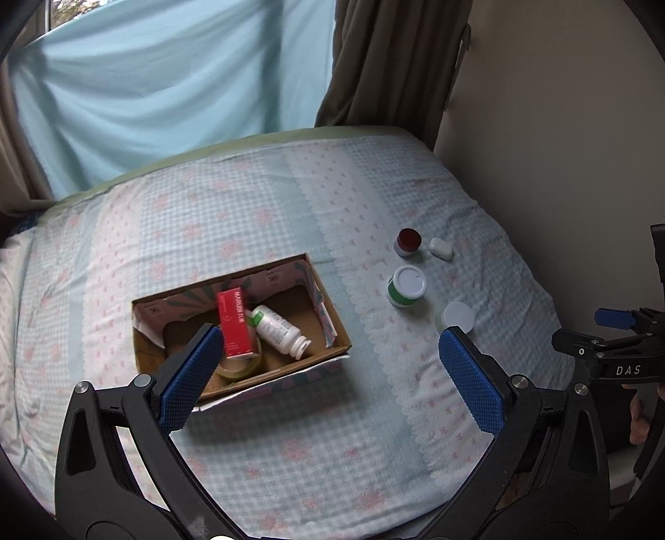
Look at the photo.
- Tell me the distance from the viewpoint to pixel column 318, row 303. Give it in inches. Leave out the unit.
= 16
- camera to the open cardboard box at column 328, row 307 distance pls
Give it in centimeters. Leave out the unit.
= 37
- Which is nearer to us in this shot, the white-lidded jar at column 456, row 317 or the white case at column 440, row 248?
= white-lidded jar
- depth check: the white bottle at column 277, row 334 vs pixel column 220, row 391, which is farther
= white bottle at column 277, row 334
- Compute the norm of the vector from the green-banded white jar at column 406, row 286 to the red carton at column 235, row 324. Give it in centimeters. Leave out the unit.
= 30
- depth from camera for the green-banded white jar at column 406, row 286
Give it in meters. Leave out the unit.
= 0.46
